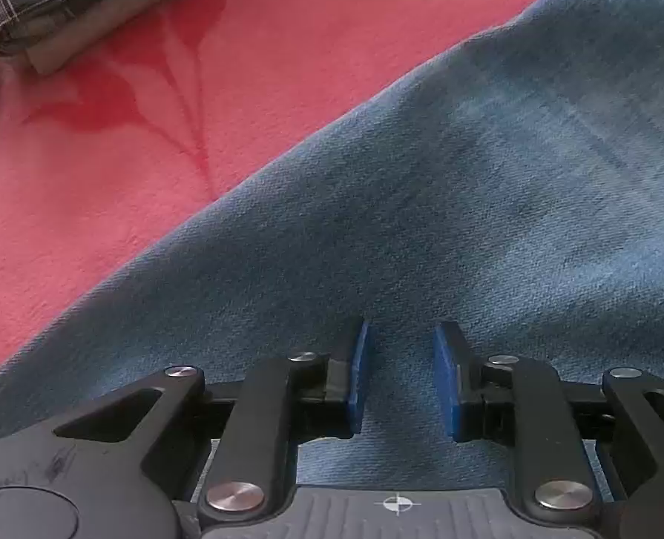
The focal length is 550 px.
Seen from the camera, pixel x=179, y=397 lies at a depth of 3.5 in.
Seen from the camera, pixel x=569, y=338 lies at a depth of 5.2 in.
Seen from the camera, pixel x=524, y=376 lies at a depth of 3.7 in.
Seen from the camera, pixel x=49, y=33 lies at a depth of 9.0 in.
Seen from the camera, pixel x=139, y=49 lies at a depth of 9.6 in.
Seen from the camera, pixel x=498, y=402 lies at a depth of 3.7 in.
